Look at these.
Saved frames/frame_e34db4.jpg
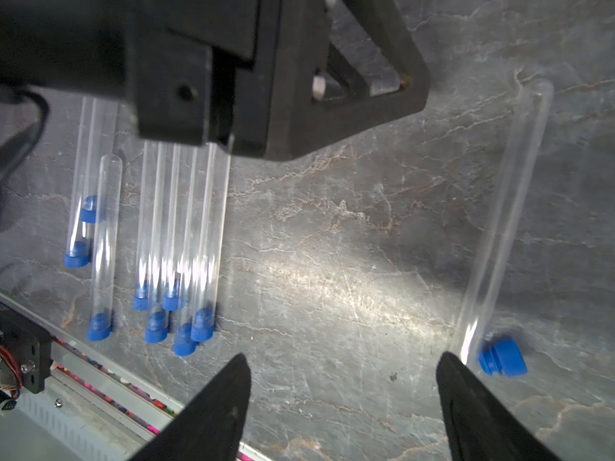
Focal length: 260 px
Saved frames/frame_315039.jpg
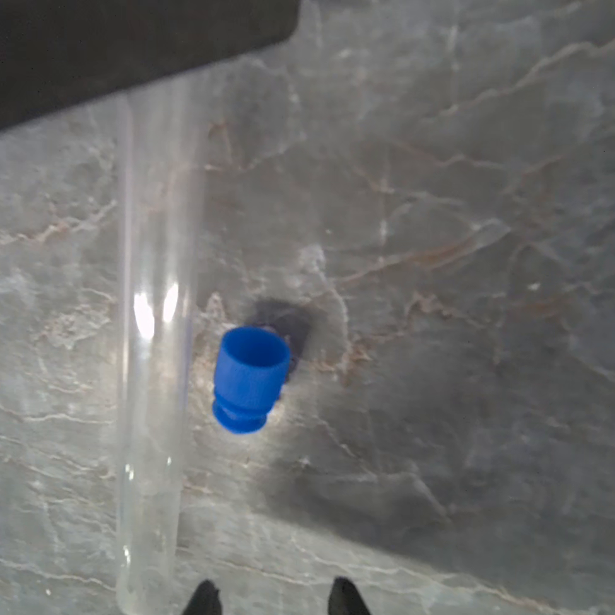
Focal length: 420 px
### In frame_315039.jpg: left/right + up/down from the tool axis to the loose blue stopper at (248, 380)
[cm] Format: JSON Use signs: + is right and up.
{"right_cm": -0.5, "up_cm": 4.8}

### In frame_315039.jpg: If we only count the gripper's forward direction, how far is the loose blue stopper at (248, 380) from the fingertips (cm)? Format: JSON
{"answer_cm": 1.3}

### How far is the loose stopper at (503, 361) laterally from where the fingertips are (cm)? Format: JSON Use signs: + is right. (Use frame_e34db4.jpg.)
{"right_cm": 8.7}

